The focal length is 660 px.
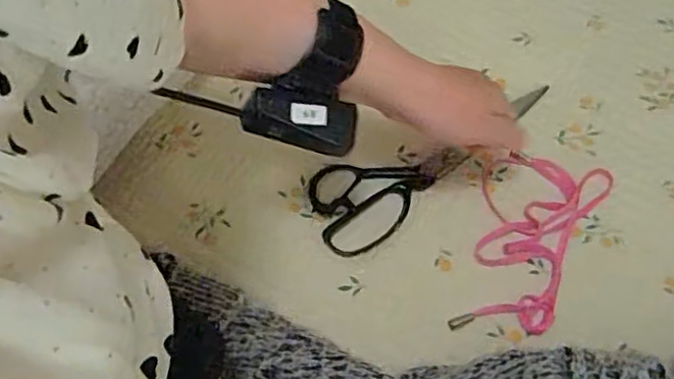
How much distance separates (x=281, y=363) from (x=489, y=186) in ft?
0.733

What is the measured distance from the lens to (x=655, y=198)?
1.756 feet

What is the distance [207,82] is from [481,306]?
28.8cm

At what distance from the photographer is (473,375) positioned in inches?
16.52

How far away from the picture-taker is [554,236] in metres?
0.516

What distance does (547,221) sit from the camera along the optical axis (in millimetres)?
524

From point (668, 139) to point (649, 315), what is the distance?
0.167 meters

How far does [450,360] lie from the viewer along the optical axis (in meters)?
0.480

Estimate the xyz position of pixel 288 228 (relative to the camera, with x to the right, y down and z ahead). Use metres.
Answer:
(-0.039, 0.032, 0.539)

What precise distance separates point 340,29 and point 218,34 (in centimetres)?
7.7

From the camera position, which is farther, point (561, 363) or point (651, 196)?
point (651, 196)

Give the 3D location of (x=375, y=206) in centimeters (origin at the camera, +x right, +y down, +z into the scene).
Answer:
(3.2, 1.4, 54.4)

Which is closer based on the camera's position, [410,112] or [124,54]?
[124,54]

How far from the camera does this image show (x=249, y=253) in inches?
20.94

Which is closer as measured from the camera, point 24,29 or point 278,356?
point 24,29

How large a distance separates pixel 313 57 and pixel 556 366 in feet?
0.801

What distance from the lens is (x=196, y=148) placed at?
560 millimetres

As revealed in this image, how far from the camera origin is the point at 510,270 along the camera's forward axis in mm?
503

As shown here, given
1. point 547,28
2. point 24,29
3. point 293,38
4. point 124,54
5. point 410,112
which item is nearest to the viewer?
point 24,29

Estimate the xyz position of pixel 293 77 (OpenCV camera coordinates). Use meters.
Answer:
(-0.027, -0.069, 0.412)

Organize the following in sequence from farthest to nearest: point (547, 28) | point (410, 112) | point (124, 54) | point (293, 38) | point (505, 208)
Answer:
point (547, 28), point (505, 208), point (410, 112), point (293, 38), point (124, 54)

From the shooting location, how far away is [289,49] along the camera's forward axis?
404mm
